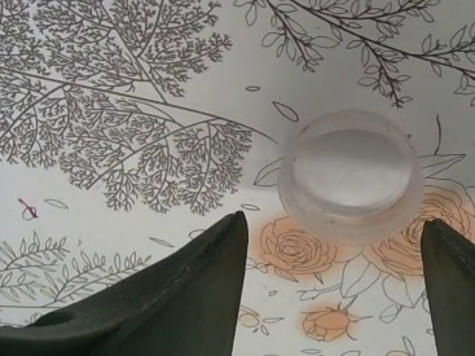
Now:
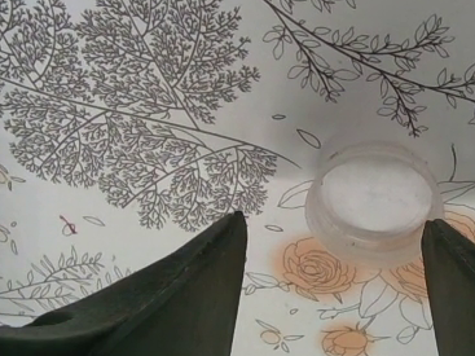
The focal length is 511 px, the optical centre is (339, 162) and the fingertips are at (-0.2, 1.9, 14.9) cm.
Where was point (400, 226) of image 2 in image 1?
[380, 200]
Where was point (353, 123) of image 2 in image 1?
[333, 94]
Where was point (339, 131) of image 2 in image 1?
[318, 103]
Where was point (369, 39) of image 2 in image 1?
[349, 3]
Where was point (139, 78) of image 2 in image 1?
[99, 47]
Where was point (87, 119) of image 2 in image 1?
[43, 94]
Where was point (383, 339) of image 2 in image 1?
[366, 319]
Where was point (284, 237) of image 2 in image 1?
[261, 216]
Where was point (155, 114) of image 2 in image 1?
[119, 87]
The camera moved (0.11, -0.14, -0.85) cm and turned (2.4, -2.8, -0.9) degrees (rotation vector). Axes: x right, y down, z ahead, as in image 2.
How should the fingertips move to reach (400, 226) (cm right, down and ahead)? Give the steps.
Same point in image 1: (380, 200)
Lens distortion: small
Corrected for the turn = (380, 200) rotated by (-2.4, 2.8, 0.9) degrees = (405, 223)
Disparity in x = 405 - 400 = 5 px, too small to triangulate
Depth ≈ 16.7 cm
Right of the camera = (x - centre x) · depth / focal length = (400 - 339) · 16.7 / 511 = 2.0 cm
Down from the camera = (y - centre y) · depth / focal length = (226 - 162) · 16.7 / 511 = 2.1 cm
From the fingertips = (right, down, depth) - fingertips = (2.0, 2.1, 16.7) - (-0.2, 1.9, 14.9) = (2.2, 0.2, 1.8) cm
Is that point where the fingertips would close? maybe
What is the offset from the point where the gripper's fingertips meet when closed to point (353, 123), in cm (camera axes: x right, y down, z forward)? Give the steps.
Same point in image 1: (333, 94)
Lens distortion: small
Corrected for the turn = (333, 94) rotated by (-2.4, 2.8, 0.9) degrees = (359, 116)
Disparity in y = 116 - 123 = -7 px, too small to triangulate
Depth ≈ 15.1 cm
Right of the camera = (x - centre x) · depth / focal length = (353 - 339) · 15.1 / 511 = 0.4 cm
Down from the camera = (y - centre y) · depth / focal length = (123 - 162) · 15.1 / 511 = -1.2 cm
From the fingertips = (right, down, depth) - fingertips = (0.4, -1.2, 15.1) - (-0.2, 1.9, 14.9) = (0.6, -3.1, 0.2) cm
Is that point where the fingertips would close? no
